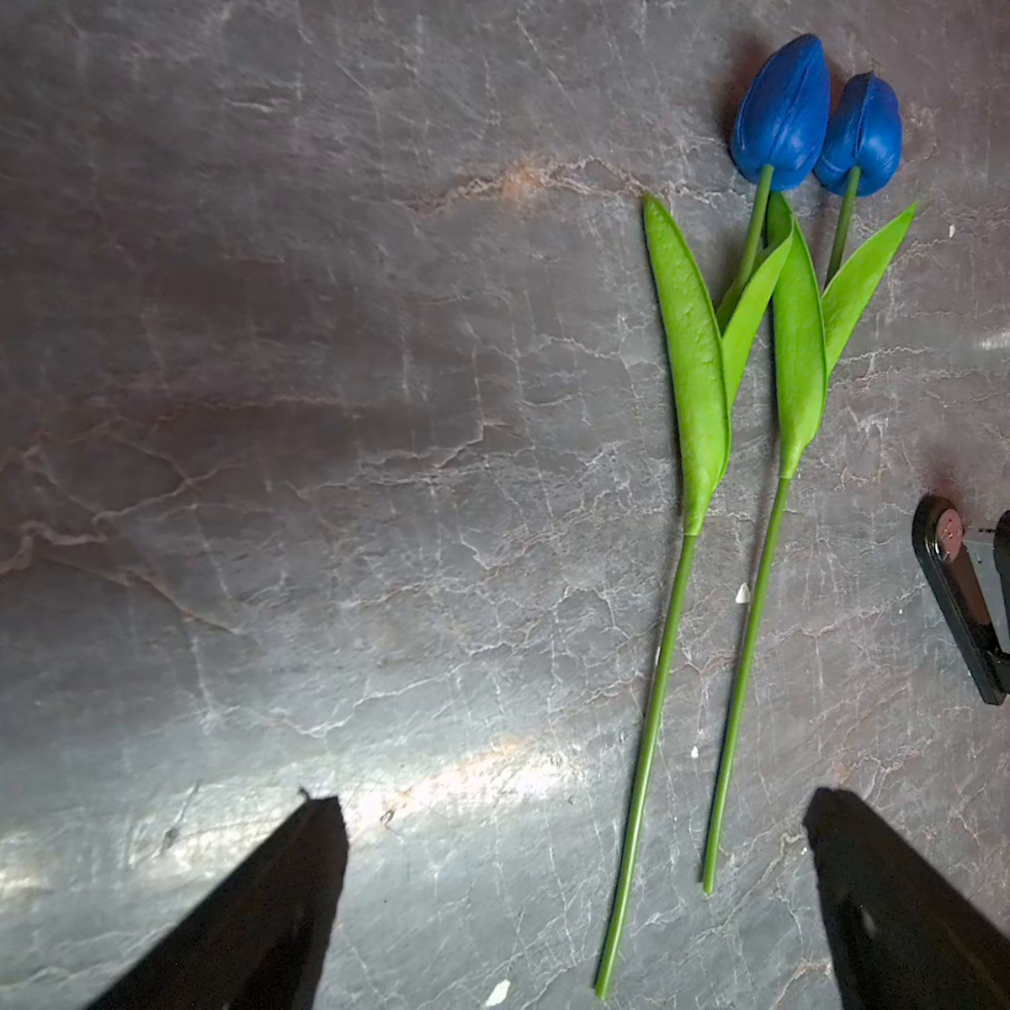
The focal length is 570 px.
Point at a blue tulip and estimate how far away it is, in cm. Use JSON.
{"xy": [778, 131], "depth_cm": 20.6}
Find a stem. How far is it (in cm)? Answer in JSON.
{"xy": [778, 510], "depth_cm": 24.3}
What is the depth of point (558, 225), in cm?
18.5
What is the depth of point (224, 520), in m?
0.139
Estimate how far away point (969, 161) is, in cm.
32.6
